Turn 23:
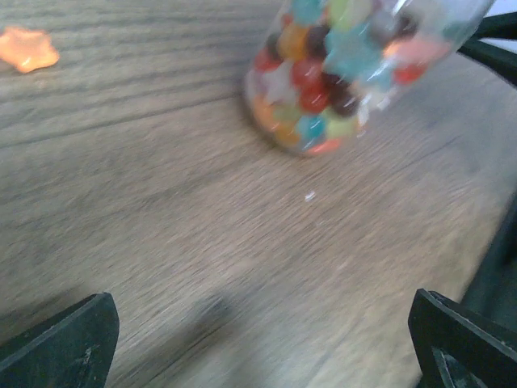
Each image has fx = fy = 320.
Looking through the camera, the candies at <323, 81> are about 14 centimeters away.
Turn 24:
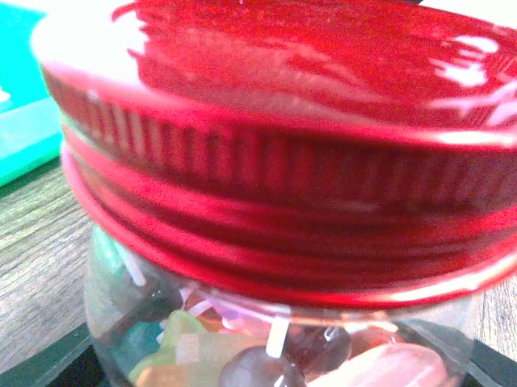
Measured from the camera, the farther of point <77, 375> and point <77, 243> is point <77, 243>.
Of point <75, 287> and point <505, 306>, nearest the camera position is point <75, 287>.
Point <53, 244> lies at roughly 17 centimeters from the camera.
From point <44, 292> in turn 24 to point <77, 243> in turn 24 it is 3 centimeters.
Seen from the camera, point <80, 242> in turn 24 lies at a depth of 17 centimeters.
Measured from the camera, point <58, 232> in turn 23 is 11 centimeters away.
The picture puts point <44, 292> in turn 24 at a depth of 15 centimeters.
